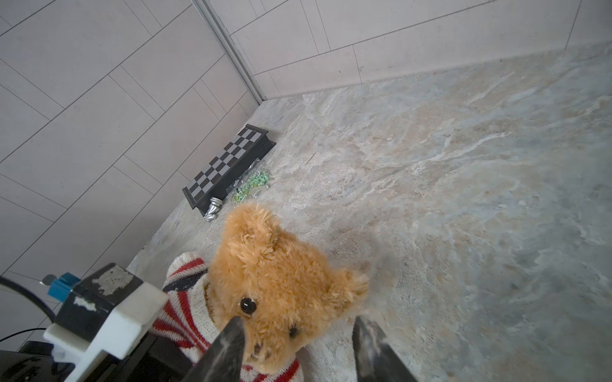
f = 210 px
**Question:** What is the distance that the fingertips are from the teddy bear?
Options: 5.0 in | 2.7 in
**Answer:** 2.7 in

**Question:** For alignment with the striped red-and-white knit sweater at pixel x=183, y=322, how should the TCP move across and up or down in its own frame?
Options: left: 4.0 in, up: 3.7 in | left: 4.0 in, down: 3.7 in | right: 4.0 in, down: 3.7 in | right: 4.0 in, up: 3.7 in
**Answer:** left: 4.0 in, down: 3.7 in

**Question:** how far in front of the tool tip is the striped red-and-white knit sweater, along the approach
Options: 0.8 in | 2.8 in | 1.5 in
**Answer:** 2.8 in

